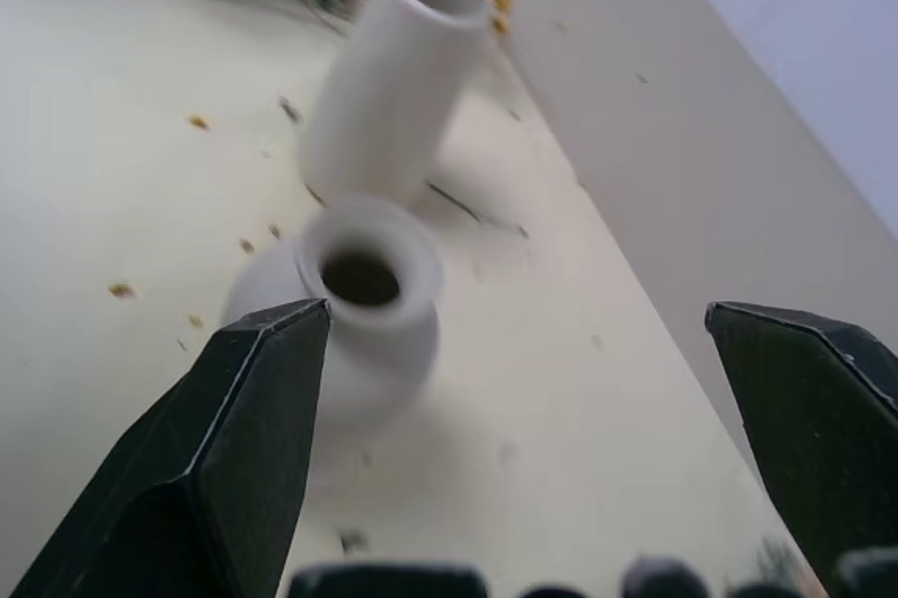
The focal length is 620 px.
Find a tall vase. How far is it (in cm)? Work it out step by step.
Location: (371, 140)
Edge pixels: (339, 57), (451, 110)
Size in pixels = √((451 − 339)² + (110 − 57)²) = 124 px
Actual size ≈ 6.3 cm
Depth = focal length × actual size / size in pixels = 620 × 6.3 / 124 = 31.5 cm
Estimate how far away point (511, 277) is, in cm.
41.7
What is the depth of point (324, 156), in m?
0.34
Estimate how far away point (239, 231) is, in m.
0.34
